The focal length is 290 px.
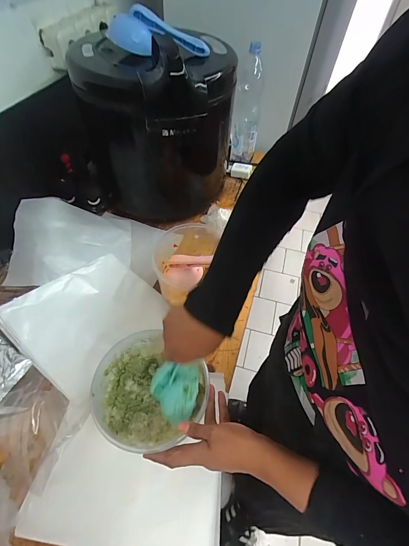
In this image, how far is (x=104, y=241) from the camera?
726mm

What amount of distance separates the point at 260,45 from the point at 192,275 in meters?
0.636

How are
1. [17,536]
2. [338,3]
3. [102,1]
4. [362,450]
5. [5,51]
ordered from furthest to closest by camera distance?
[102,1], [338,3], [5,51], [17,536], [362,450]

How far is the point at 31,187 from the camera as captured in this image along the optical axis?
2.368 feet

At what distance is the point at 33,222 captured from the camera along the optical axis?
65.0cm

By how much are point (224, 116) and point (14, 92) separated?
0.499 meters

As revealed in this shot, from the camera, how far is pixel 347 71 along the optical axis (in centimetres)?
178.2

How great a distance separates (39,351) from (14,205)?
0.374 meters

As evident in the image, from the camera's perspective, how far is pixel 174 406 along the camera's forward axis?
0.434m

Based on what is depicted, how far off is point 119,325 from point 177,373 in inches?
8.55

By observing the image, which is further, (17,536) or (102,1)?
(102,1)

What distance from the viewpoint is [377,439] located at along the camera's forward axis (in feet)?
0.646

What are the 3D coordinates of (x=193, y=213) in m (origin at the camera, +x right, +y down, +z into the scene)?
(-0.032, -0.171, 0.839)

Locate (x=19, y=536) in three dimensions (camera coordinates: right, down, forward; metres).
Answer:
(-0.257, 0.366, 0.403)

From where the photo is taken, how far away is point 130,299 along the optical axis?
65.9 centimetres

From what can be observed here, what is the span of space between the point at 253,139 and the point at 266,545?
1.292 meters

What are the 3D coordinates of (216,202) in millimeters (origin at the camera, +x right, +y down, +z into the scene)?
(36, -208, 857)

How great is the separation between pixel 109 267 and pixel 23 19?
0.566m

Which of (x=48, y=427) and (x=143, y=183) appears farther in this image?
(x=143, y=183)

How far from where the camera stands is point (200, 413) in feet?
1.362

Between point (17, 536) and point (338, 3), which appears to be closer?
point (17, 536)

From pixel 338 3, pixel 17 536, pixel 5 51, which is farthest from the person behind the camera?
pixel 338 3

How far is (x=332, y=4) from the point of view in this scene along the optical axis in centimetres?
73.7
